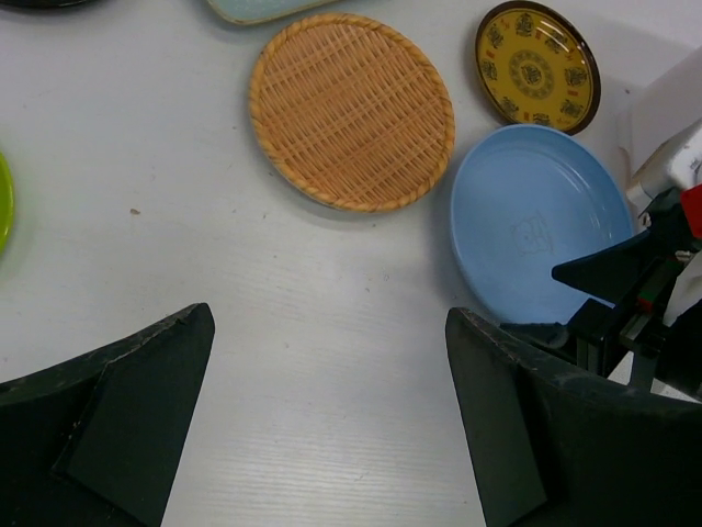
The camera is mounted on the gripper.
Input: Tell me the distance between the camera and the yellow-and-dark patterned plate @ (538,66). Roughly is fine. Reply in plain English.
Output: Its depth is about 447 millimetres.
Input: How far is the spot at (296,44) from where the picture was taken? Roughly is fine. Reply in plain English.
Output: Roughly 352 millimetres.
Input: distance camera the woven orange plate @ (351,110)
Roughly is fine. Reply in plain English.
Output: 366 millimetres or so.
Input: Tell me the distance between the camera and the spot at (210,268). Roughly is fine. Reply in plain English.
Output: Around 322 millimetres.
Input: How far away from the viewer does the spot at (85,276) sit? Roughly is fine. Reply in plain English.
Output: That's 297 millimetres.
Input: Looking at this photo, is the spot at (661,333) or the spot at (349,142) farther from where the picture was taken? Reply in plain English.
Output: The spot at (349,142) is deeper.
Input: Looking at this photo, what's the depth of the spot at (562,239)? Roughly is fine. Reply in plain English.
Output: Depth: 416 millimetres.
